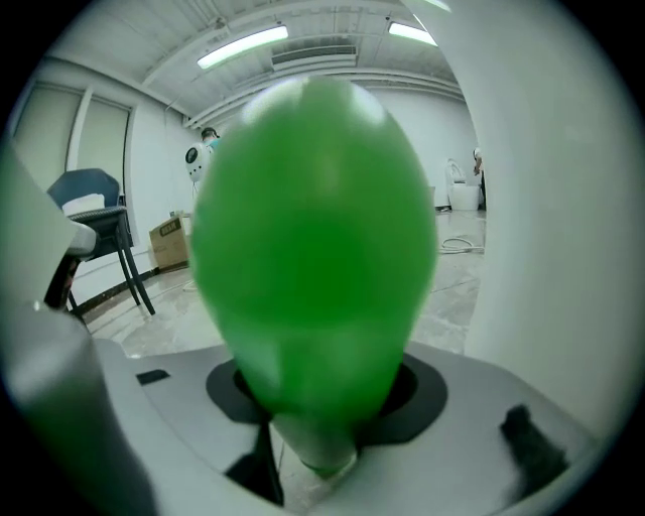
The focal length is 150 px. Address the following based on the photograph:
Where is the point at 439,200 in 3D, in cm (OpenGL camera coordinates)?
(225.8, 111.4, -247.6)

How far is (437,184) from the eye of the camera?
239.5cm

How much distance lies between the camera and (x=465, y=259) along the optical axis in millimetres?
388

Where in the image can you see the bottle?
[317, 252]

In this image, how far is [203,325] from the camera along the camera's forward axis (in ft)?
1.00

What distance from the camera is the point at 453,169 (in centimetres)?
219.0

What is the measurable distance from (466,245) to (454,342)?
56.0cm

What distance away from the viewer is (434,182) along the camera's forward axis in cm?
238.9

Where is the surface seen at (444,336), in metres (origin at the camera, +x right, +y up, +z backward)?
(0.180, -0.120, -0.178)

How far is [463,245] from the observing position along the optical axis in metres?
0.51

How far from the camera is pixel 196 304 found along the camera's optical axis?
1.386ft

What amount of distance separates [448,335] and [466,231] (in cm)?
90.3

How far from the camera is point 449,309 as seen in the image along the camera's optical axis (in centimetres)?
22.2
